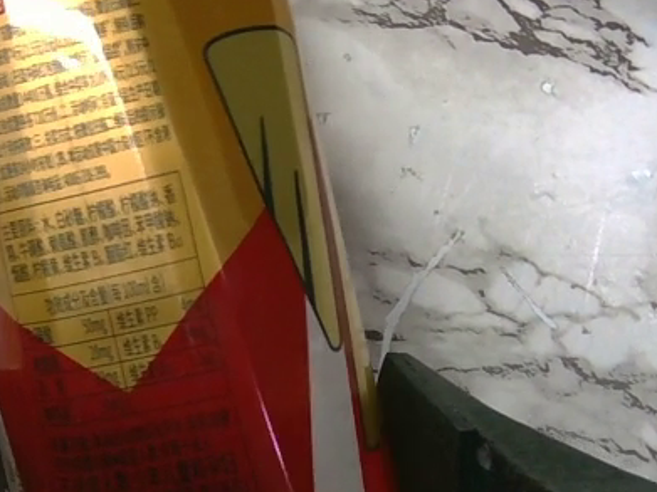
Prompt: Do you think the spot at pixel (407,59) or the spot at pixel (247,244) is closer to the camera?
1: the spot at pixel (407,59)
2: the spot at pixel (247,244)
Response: 2

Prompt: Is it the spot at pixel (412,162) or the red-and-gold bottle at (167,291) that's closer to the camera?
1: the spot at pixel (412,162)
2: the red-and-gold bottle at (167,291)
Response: 2

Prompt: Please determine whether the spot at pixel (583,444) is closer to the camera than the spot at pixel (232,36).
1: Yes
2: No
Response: 2

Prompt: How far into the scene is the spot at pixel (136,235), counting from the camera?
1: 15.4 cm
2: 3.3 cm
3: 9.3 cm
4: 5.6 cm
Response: 3

